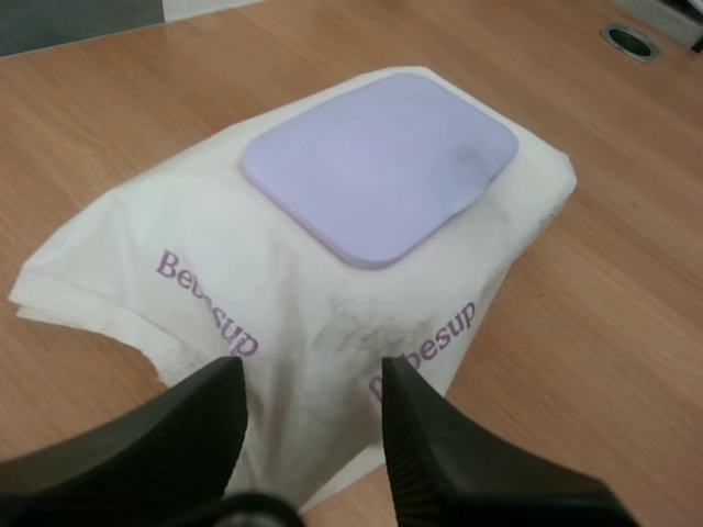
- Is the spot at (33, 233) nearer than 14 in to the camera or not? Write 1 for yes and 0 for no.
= 1
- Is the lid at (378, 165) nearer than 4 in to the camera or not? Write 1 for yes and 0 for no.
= 0
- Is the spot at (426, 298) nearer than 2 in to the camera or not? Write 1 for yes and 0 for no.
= 0
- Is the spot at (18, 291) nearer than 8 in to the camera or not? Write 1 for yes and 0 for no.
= 1
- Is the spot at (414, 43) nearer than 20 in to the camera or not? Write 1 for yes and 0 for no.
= 1
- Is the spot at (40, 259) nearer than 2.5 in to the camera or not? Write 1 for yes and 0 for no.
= 0
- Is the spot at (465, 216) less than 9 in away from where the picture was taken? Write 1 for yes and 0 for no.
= 1
